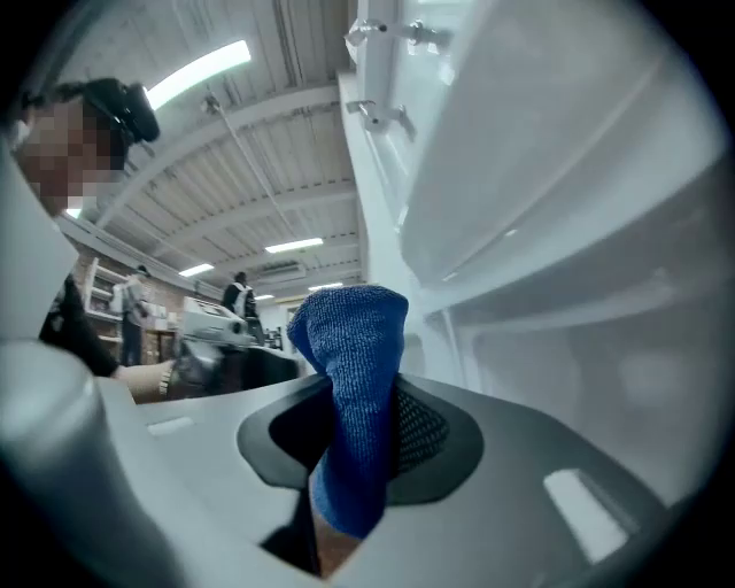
farther of the surface at (350, 317) and the surface at (216, 216): the surface at (216, 216)
farther item, the surface at (320, 149) vs the cloth located at (356, 389): the surface at (320, 149)
d(the cloth located at (356, 389), the surface at (292, 201)): 125in
distance camera to the surface at (292, 201): 102in
